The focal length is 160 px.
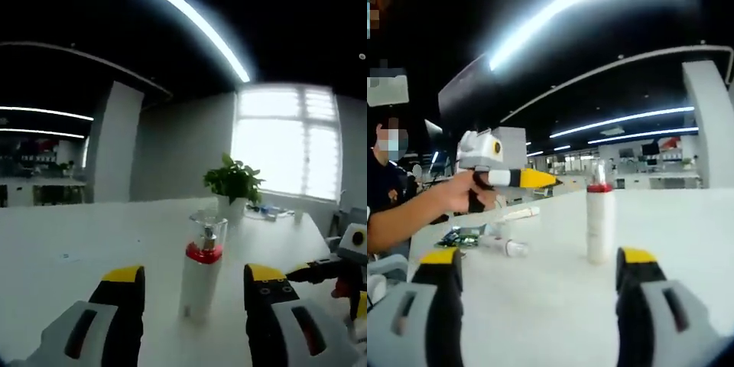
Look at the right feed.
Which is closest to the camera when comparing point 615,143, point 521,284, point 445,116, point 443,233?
point 521,284

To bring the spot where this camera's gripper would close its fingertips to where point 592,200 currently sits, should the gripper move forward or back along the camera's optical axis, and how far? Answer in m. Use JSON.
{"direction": "forward", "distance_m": 0.103}

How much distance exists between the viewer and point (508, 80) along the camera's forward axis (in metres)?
2.57

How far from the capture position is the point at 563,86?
2891 mm

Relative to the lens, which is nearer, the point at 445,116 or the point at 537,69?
the point at 445,116

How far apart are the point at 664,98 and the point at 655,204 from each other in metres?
3.94

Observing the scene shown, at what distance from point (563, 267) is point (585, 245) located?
94mm

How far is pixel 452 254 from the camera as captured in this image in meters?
0.09

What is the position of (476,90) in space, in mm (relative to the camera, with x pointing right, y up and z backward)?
(-403, 523, -719)

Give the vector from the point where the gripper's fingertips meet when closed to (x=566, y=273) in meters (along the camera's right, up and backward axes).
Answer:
(0.027, -0.089, -0.098)

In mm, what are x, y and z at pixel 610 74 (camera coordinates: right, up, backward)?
(1194, 2067, -2401)

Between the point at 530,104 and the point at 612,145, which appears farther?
the point at 612,145

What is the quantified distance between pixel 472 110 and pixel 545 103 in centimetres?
344.5

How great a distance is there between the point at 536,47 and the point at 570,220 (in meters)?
2.52

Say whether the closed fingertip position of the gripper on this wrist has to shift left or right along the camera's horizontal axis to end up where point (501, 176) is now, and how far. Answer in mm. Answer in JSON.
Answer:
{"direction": "left", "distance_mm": 72}

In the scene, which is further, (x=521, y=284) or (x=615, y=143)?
(x=615, y=143)

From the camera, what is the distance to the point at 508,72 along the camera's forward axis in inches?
91.77

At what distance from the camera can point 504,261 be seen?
264 mm

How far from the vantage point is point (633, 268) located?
7.5 centimetres

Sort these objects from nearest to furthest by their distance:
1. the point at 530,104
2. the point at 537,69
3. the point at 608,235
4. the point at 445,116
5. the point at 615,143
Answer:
the point at 608,235, the point at 445,116, the point at 537,69, the point at 530,104, the point at 615,143

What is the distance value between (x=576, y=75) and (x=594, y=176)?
10.185ft

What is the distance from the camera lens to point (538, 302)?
0.16m

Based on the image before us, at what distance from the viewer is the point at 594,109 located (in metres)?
4.09

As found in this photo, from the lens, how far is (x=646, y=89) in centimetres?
264.9

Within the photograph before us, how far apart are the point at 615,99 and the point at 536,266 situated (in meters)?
4.20

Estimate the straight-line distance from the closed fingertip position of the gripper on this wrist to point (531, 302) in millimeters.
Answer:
105

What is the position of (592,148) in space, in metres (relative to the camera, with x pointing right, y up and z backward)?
(1.488, 1.204, -5.376)
